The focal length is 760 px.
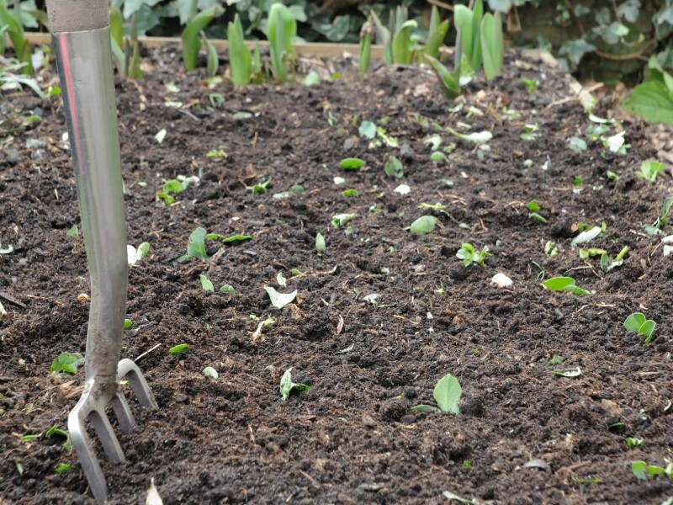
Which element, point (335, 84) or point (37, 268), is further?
point (335, 84)

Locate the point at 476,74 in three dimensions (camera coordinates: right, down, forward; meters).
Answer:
(0.68, -0.86, 3.68)

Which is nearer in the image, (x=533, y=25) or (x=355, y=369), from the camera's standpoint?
(x=355, y=369)

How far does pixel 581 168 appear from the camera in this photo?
2.71 meters

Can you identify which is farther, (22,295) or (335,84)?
(335,84)

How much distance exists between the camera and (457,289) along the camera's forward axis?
204cm

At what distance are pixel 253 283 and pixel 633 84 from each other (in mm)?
4193

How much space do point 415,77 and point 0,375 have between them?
2487 millimetres

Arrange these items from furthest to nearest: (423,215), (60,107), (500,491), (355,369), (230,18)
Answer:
(230,18) → (60,107) → (423,215) → (355,369) → (500,491)

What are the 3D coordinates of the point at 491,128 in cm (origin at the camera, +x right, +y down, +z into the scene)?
(62, -50, 305)

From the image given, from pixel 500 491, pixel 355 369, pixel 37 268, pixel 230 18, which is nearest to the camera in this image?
pixel 500 491

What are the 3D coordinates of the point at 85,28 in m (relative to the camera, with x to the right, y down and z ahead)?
(-0.39, -0.35, 1.19)

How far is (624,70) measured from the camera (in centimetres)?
521

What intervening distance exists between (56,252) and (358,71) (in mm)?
2079

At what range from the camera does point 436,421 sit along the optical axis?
1.54m

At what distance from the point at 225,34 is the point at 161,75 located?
47.8 inches

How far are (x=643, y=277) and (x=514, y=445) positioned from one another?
84 cm

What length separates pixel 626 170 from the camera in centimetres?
267

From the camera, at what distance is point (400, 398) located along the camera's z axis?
1620 mm

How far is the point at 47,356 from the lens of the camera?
172 centimetres

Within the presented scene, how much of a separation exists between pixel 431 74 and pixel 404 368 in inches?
86.6

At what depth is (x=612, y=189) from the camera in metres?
2.57

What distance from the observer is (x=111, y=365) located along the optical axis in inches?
54.8
